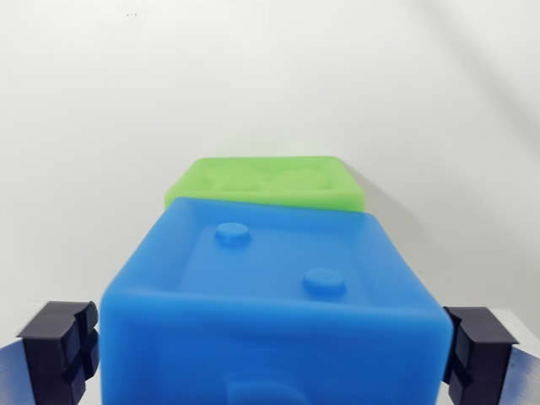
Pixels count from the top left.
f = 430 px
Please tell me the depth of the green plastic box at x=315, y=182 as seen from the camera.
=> 12.3 centimetres
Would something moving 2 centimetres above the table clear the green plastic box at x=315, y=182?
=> no
